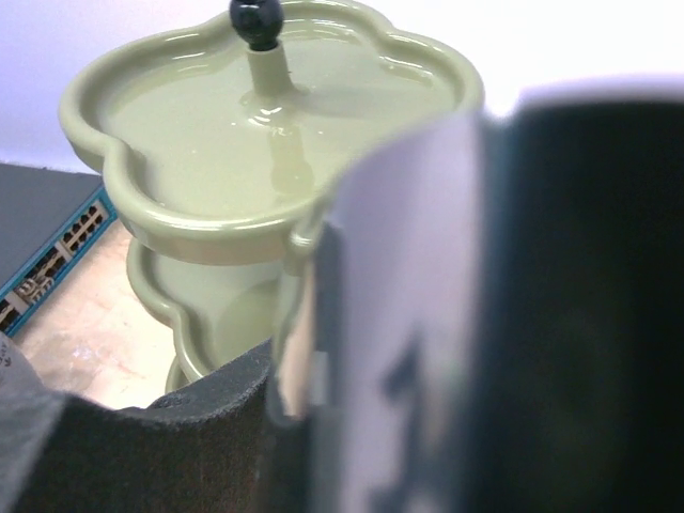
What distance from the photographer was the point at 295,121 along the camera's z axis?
229 mm

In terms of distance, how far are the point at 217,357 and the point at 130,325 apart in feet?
0.760

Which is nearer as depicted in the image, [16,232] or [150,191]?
[150,191]

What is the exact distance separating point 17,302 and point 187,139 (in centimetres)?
34.9

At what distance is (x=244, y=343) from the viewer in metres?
0.278

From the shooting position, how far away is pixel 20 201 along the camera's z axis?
53.7 centimetres

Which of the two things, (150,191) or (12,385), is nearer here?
(150,191)

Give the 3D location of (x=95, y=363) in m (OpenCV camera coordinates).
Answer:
(-0.220, 0.097, 0.437)

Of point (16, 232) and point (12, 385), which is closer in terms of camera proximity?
point (12, 385)

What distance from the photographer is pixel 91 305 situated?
19.11 inches

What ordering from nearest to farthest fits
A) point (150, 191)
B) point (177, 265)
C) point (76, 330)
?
point (150, 191) < point (177, 265) < point (76, 330)

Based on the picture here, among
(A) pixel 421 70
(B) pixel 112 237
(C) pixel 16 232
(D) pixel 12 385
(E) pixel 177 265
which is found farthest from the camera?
(B) pixel 112 237

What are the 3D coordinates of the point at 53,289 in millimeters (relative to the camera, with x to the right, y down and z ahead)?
(-292, 33, 501)

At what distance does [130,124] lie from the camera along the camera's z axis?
0.237 metres

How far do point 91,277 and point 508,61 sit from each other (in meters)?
0.466

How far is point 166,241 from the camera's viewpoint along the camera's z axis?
0.183m

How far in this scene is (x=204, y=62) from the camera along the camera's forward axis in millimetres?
275

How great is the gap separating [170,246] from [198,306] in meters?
0.120

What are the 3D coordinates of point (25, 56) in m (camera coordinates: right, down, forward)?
(-0.358, -0.227, 0.566)

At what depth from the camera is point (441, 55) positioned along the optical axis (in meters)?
0.242

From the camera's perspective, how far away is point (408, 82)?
247 mm

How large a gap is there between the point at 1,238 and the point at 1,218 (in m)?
0.033

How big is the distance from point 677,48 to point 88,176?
600 mm
